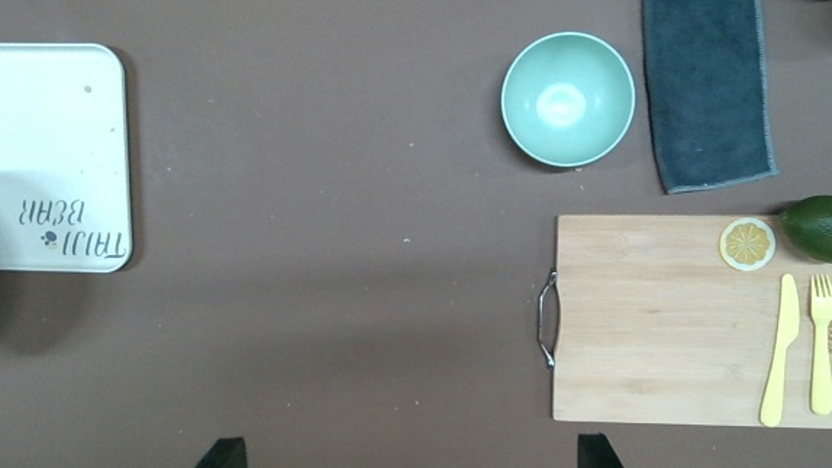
Say the depth of the cutting board at pixel [666, 331]. Measure in centimetres.
62.5
Planning a pinch grasp: is the blue bowl narrower than the 5.3 cm finger gap? Answer yes or no.
No.
